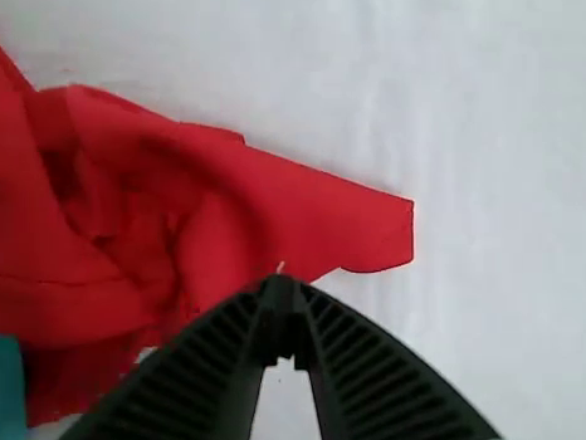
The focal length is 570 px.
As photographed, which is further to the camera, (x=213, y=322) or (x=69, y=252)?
(x=69, y=252)

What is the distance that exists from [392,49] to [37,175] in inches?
4.51

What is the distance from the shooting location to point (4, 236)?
0.17 meters

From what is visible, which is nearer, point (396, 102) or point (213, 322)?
point (213, 322)

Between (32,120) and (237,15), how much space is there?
70 millimetres

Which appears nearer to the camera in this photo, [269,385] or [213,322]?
[213,322]

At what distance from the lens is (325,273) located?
18.8cm

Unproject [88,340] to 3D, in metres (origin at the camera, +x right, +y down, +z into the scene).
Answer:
(-0.064, 0.038, 0.183)

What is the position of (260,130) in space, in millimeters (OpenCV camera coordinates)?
(-11, -30, 190)

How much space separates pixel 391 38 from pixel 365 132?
0.03 meters

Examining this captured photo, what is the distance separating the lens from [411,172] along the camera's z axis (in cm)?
18.5

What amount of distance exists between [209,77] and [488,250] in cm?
10.9

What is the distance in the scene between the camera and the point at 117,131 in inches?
6.64

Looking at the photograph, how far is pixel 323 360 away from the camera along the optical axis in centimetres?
10.3

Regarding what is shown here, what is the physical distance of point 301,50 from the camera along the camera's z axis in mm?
182

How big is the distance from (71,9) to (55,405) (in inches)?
5.28

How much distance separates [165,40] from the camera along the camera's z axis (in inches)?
7.40

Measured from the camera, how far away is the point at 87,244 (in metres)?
0.18

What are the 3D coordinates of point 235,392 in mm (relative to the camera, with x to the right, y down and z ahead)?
(-10, 29, 97)

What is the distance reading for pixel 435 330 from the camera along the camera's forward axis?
19.6 centimetres

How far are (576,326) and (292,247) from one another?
10.0 centimetres
